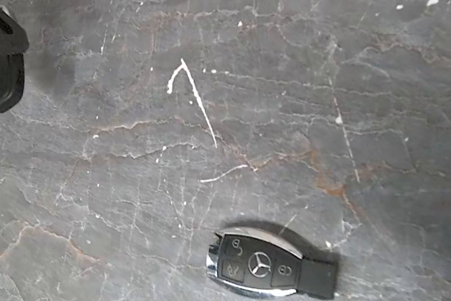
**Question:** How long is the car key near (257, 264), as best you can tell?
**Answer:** 0.072m

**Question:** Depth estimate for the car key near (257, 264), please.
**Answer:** 0.235m

